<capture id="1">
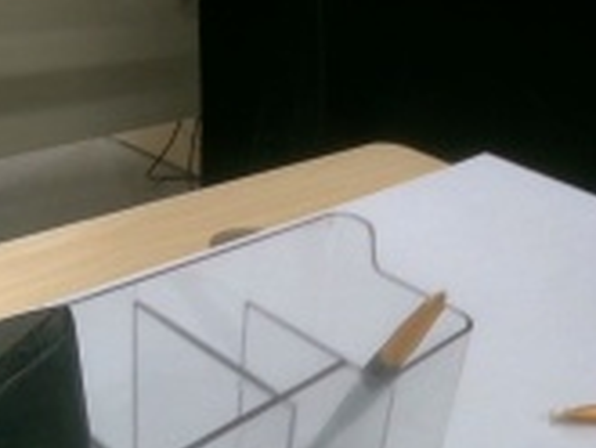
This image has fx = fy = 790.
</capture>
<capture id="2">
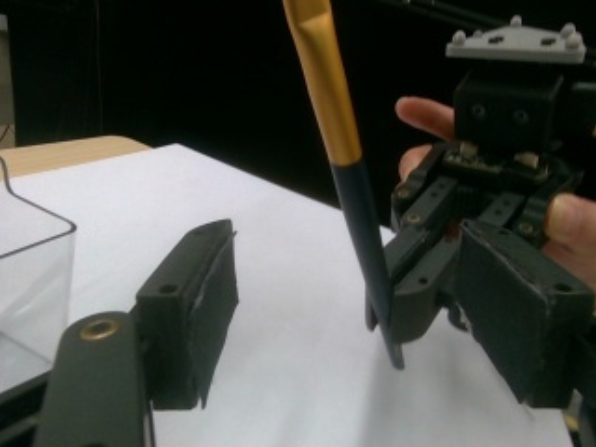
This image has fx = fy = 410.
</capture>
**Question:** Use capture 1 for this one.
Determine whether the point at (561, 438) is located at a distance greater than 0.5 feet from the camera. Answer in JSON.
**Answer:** {"estimate": true}

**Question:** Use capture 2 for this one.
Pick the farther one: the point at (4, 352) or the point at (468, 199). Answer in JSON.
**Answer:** {"estimate": "point at (468, 199)"}

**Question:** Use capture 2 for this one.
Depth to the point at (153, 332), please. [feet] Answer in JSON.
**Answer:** {"estimate_ft": 0.2}

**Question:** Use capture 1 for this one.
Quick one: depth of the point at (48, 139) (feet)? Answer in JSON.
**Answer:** {"estimate_ft": 5.5}

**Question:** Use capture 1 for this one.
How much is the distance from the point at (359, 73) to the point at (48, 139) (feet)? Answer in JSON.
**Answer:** {"estimate_ft": 2.1}

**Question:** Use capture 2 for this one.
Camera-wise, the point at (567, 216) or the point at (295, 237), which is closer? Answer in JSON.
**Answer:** {"estimate": "point at (567, 216)"}

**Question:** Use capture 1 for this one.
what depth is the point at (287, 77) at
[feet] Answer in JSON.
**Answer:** {"estimate_ft": 5.0}

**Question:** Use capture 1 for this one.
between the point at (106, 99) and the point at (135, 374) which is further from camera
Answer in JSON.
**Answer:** {"estimate": "point at (106, 99)"}

